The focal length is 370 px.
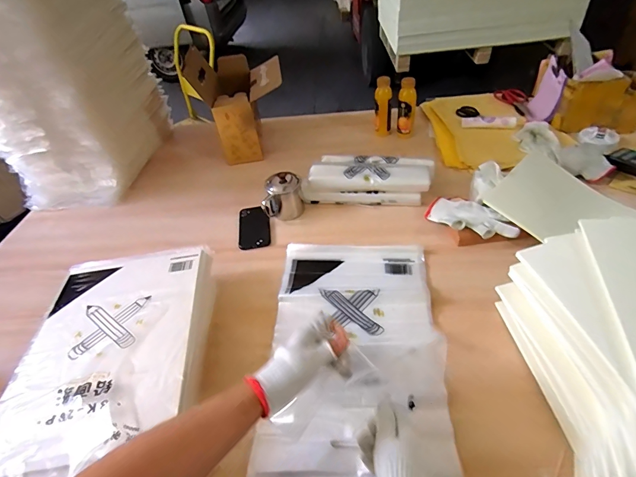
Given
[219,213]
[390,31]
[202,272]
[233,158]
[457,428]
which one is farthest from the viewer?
[390,31]

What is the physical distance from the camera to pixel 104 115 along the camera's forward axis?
0.884 m

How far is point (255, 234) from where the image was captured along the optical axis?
34.81 inches

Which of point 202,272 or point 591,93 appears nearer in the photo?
point 202,272

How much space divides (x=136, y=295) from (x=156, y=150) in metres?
0.688

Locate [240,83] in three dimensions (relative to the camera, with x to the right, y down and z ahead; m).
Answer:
(-0.272, -0.545, 1.290)

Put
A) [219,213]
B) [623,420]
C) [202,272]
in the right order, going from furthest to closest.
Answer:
[219,213]
[202,272]
[623,420]

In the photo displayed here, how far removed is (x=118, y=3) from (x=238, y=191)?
1.934ft

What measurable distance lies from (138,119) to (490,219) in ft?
3.078

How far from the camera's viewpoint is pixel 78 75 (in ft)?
2.565

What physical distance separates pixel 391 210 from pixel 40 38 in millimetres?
808

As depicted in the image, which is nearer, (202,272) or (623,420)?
(623,420)

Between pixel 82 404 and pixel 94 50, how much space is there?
79.7cm

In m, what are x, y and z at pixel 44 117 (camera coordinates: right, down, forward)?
(-0.614, -0.272, 0.824)

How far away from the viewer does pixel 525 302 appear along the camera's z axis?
23.47 inches

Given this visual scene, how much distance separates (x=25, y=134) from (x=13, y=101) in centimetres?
8.2

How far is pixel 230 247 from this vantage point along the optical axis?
0.863 meters

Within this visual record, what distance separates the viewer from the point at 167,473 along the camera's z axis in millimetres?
344

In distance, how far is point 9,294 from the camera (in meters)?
0.831

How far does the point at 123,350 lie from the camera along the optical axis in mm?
574

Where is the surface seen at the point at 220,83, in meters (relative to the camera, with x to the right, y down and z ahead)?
(-0.339, -0.538, 1.274)

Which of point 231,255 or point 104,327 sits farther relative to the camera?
point 231,255

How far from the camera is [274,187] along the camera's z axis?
87.9 centimetres
